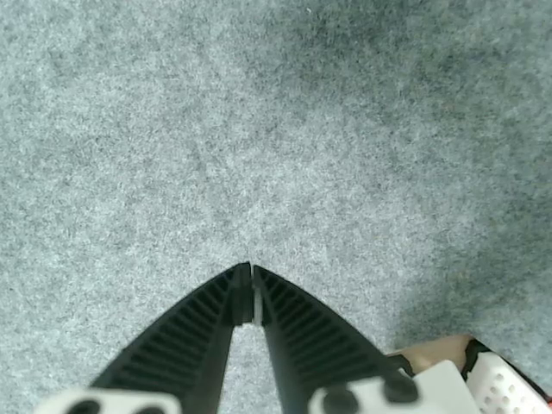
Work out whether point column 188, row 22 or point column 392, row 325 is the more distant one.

point column 392, row 325

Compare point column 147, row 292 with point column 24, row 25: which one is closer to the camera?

point column 24, row 25

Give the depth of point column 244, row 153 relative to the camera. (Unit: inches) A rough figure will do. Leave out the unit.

8

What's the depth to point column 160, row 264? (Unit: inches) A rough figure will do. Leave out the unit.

9

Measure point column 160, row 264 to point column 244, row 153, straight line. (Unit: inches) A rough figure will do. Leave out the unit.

3

